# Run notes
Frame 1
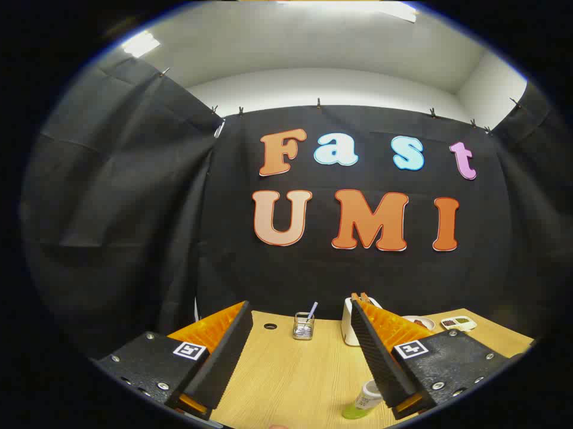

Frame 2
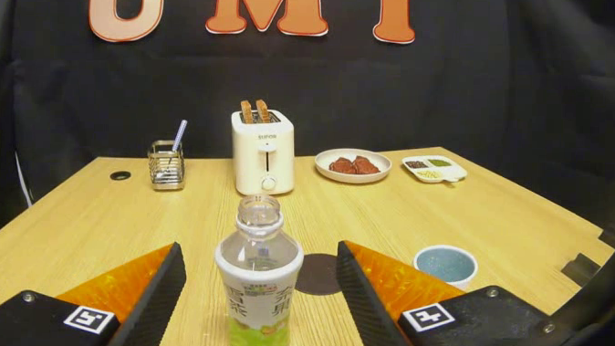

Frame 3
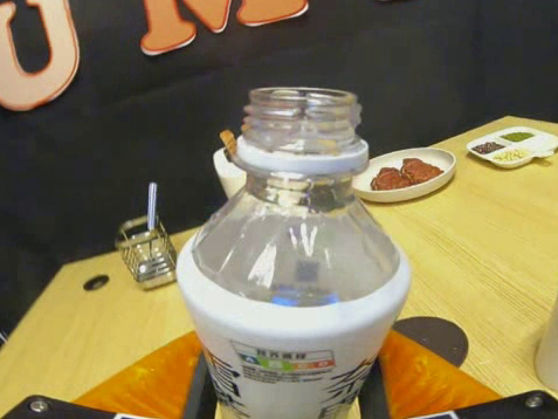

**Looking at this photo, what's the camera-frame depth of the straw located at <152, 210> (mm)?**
596mm

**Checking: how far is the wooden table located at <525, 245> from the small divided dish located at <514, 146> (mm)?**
345mm

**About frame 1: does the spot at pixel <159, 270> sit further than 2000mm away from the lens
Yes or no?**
no

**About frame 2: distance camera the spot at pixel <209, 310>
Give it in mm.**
323mm

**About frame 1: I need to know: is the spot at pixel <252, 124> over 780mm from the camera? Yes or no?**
yes

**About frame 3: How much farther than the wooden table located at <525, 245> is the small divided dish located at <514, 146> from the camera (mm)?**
242mm

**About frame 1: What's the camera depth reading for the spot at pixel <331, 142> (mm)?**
992mm

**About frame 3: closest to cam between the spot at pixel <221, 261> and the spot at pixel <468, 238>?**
the spot at pixel <221, 261>

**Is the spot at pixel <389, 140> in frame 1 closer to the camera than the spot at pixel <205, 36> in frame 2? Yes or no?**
no

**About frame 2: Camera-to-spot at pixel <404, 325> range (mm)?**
81mm

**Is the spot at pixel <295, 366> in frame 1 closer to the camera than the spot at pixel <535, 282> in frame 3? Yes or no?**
no

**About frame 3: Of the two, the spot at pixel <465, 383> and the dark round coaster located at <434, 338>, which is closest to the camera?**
the spot at pixel <465, 383>

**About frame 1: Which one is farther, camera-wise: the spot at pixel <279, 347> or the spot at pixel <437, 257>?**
the spot at pixel <437, 257>

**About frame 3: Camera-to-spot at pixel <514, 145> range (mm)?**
637mm

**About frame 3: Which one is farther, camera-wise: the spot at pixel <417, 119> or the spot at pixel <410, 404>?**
the spot at pixel <417, 119>

